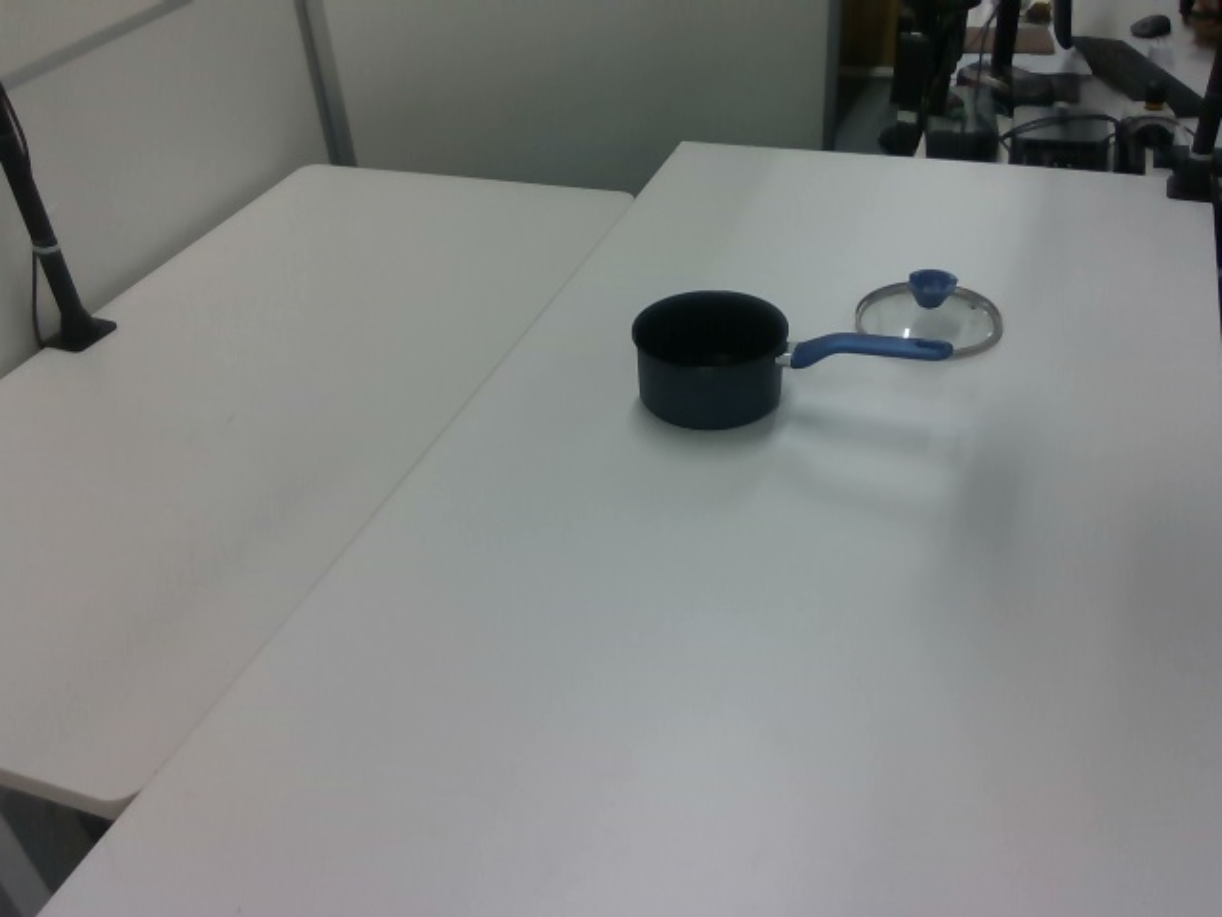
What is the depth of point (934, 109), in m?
1.107
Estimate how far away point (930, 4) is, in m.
0.980
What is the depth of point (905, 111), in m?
1.019
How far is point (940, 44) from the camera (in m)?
1.009
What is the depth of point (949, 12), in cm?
98.1
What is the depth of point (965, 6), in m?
0.981
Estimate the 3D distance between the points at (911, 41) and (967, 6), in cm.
5.8
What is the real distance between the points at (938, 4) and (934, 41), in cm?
2.9
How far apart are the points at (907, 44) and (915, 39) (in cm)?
0.7
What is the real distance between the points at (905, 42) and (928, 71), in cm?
4.6
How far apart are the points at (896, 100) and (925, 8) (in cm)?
7.7
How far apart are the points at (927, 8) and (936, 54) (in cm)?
4.4
